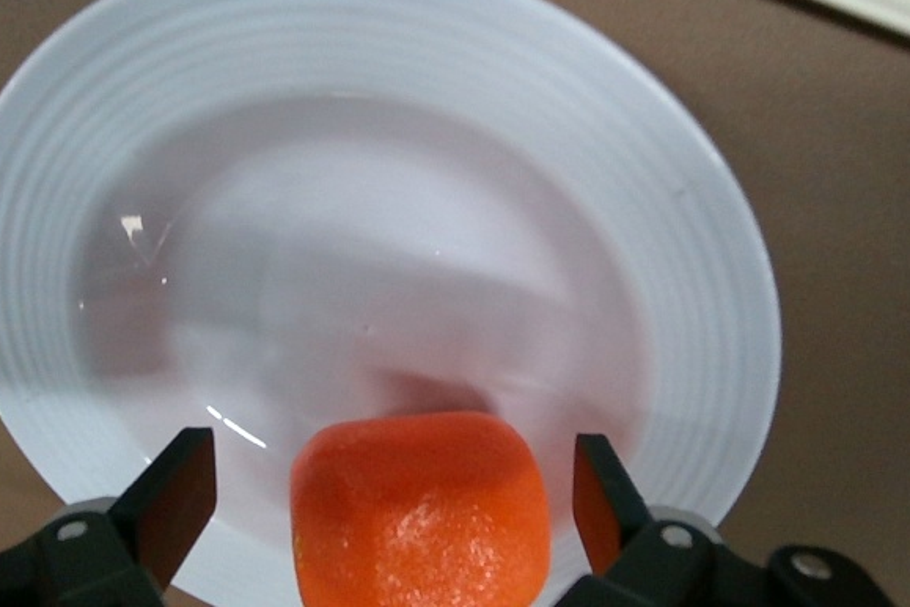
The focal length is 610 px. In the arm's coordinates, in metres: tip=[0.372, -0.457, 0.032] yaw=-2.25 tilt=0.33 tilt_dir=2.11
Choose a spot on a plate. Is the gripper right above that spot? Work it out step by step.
Plate: at (297, 189)
Going straight down, the gripper lands at: (395, 466)
Error right in the image ~ -0.028 m
Error up in the image ~ 0.070 m
Image right, in the arm's axes = (cos(yaw), sin(yaw)) = (cos(-2.25), sin(-2.25)) = (-0.628, -0.778)
Image up, in the arm's axes = (-sin(yaw), cos(yaw)) = (0.778, -0.628)
Move = error right * image right + error up * image up = -0.028 * (-0.628, -0.778) + 0.070 * (0.778, -0.628) = (0.072, -0.022) m
Goal = tip + move = (0.372, -0.457) + (0.072, -0.022) = (0.444, -0.479) m
Distance to move = sqrt(0.072**2 + (-0.022)**2) = 0.075 m
Lined up (within 0.02 m)? 0.075 >= 0.02, so no
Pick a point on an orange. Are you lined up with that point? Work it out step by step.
Orange: at (420, 511)
Going straight down, the gripper lands at: (395, 466)
Error right in the image ~ 0.009 m
Error up in the image ~ 0.006 m (measured in the arm's xy plane; from this camera angle, the point appears below the landing spot)
Image right, in the arm's axes = (cos(yaw), sin(yaw)) = (cos(-2.25), sin(-2.25)) = (-0.628, -0.778)
Image up, in the arm's axes = (-sin(yaw), cos(yaw)) = (0.778, -0.628)
Move = error right * image right + error up * image up = 0.009 * (-0.628, -0.778) + 0.006 * (0.778, -0.628) = (-0.001, -0.011) m
Goal = tip + move = (0.372, -0.457) + (-0.001, -0.011) = (0.371, -0.468) m
Distance to move = sqrt((-0.001)**2 + (-0.011)**2) = 0.011 m
Lined up (within 0.02 m)? 0.011 < 0.02, so yes
